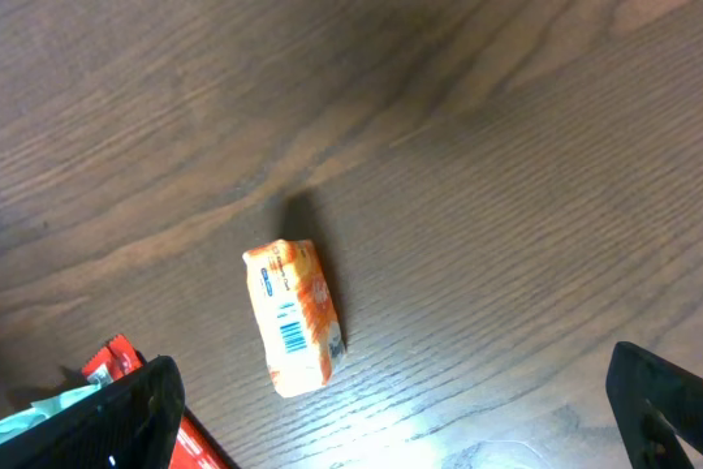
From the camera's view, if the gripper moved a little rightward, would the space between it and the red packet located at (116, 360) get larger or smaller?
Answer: larger
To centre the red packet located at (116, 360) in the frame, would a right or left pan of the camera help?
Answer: left
